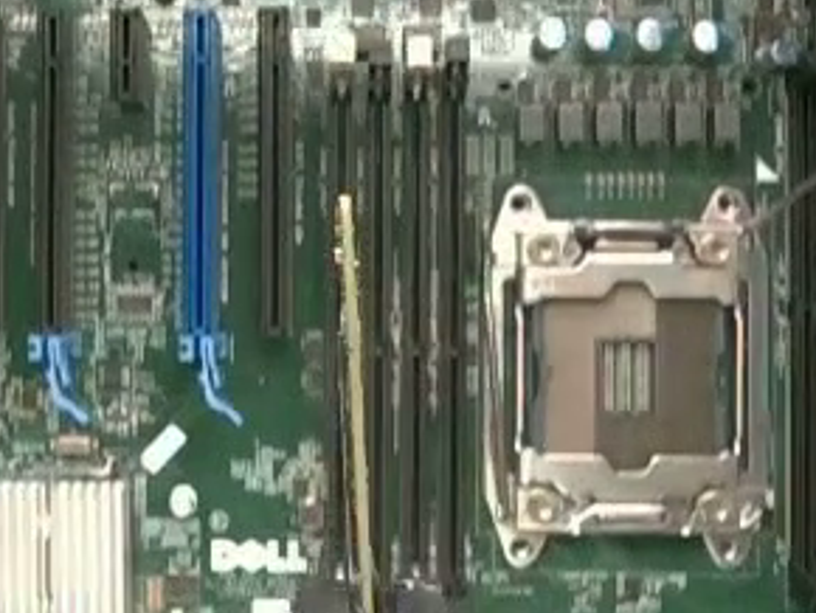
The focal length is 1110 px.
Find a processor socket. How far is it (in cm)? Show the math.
Pixel: (620, 319)
Edge pixels: (627, 223), (627, 535)
Size in pixels = 535 - 223 = 312 px
Physical size: about 8.5 cm
Depth = focal length * physical size / size in pixels = 1110 * 8.5 / 312 = 30.2 cm
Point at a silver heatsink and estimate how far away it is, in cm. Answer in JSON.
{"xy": [43, 541], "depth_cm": 30.4}
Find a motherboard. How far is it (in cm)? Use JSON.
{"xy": [626, 91], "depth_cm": 30.5}
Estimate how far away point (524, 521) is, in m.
0.30
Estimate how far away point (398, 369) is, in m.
0.31
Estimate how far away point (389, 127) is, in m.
0.31
